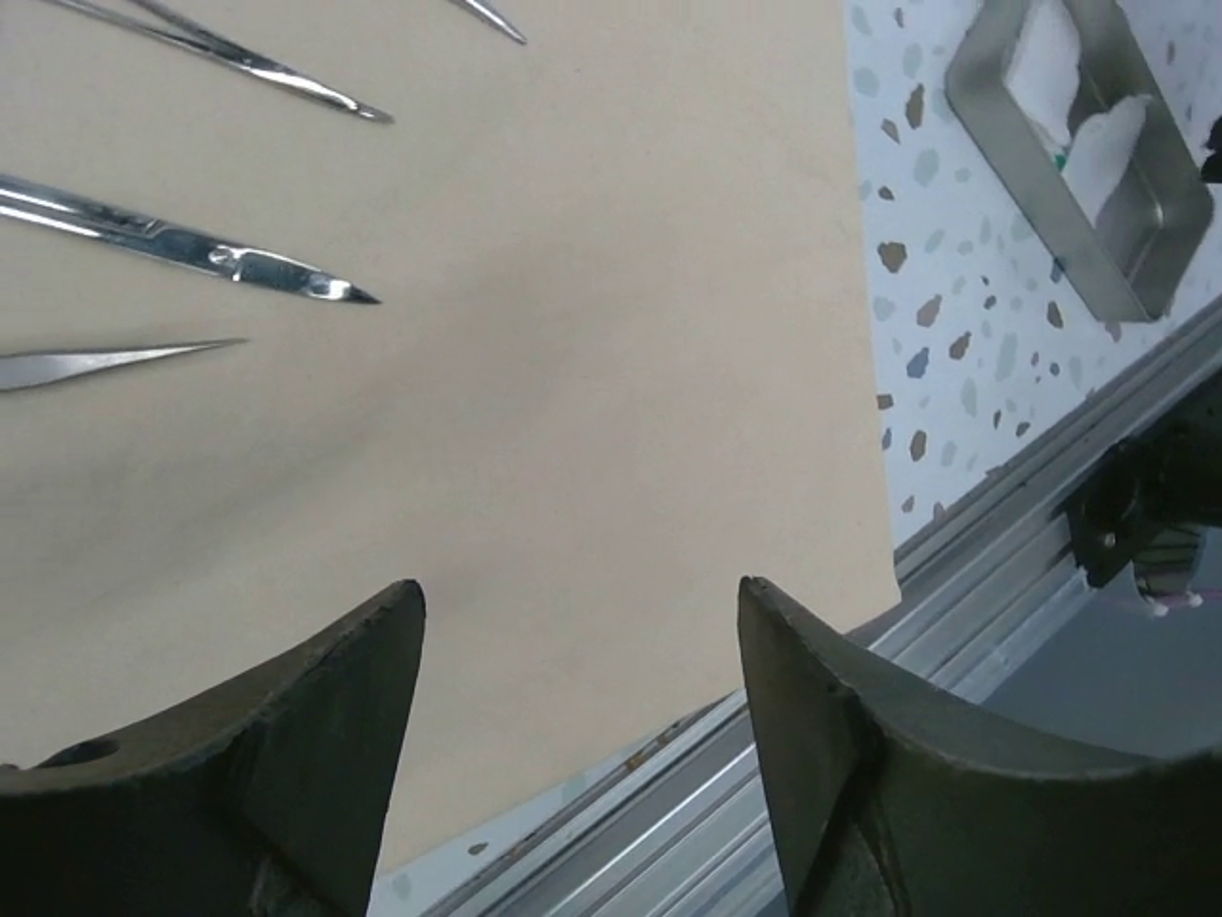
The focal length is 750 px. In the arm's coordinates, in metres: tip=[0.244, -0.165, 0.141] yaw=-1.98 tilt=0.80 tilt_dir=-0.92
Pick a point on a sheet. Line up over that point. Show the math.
Sheet: pixel (596, 411)
Spot straight below the gripper: (428, 480)
Error right in the image ≈ 0.066 m
Error up in the image ≈ 0.021 m
Image right, in the arm's axes = (cos(yaw), sin(yaw)) = (cos(-1.98), sin(-1.98)) = (-0.398, -0.917)
Image up, in the arm's axes = (-sin(yaw), cos(yaw)) = (0.917, -0.398)
Move = error right * image right + error up * image up = 0.066 * (-0.398, -0.917) + 0.021 * (0.917, -0.398) = (-0.007, -0.069) m
Target = tip + move = (0.244, -0.165) + (-0.007, -0.069) = (0.237, -0.234) m
Distance to move = sqrt((-0.007)^2 + (-0.069)^2) = 0.069 m
Lined up before the move (within 0.02 m)? 0.069 >= 0.02, so no
